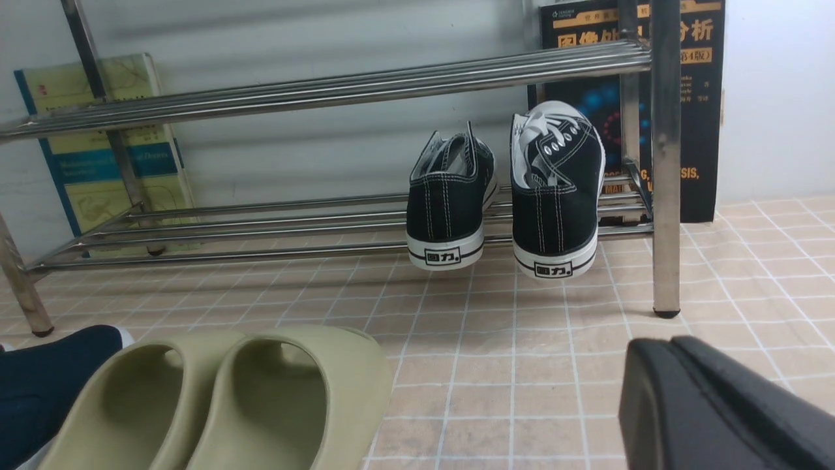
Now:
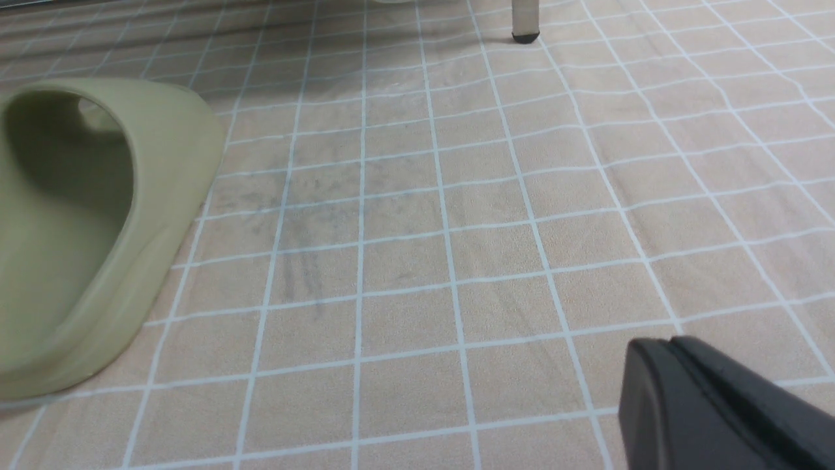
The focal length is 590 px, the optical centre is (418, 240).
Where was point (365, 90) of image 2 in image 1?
[515, 347]
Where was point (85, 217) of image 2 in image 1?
[276, 444]
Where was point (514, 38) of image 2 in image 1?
[655, 312]
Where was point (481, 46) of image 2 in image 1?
[623, 316]
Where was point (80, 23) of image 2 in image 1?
[282, 263]
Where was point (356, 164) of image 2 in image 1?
[506, 421]
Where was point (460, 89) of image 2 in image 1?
[604, 357]
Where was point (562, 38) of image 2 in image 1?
[703, 317]
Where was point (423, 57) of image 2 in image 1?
[567, 321]
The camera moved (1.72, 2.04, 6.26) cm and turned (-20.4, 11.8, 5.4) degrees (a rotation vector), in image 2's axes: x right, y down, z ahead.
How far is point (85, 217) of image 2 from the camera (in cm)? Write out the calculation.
Same point in image 1: (276, 444)
Lens distortion: small
Without the rotation = (276, 444) rotated by (20.4, -11.8, -5.4) degrees = (162, 250)
Disparity in x = 162 − 85 = 77 px
Pixels from centre = 162 − 418 = -256 px
Depth = (focal length × move right − pixels from centre × move ahead) / disparity = (590 × 1.72 − (-256) × 6.26) / 77 = (1014.8 − (-1602.56)) / 77 = 2617.36 / 77 = 34.0 cm
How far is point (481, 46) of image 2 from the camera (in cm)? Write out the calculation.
Same point in image 1: (623, 316)
Lens distortion: small
Without the rotation = (623, 316) rotated by (20.4, -11.8, -5.4) degrees = (492, 90)
Disparity in y = 90 − 46 = 44 px
Pixels from centre = 90 − 240 = -150 px
Depth = (focal length × move down − pixels from centre × move ahead) / disparity = (590 × 2.04 − (-150) × 6.26) / 44 = (1203.6 − (-939)) / 44 = 2142.6 / 44 = 48.7 cm
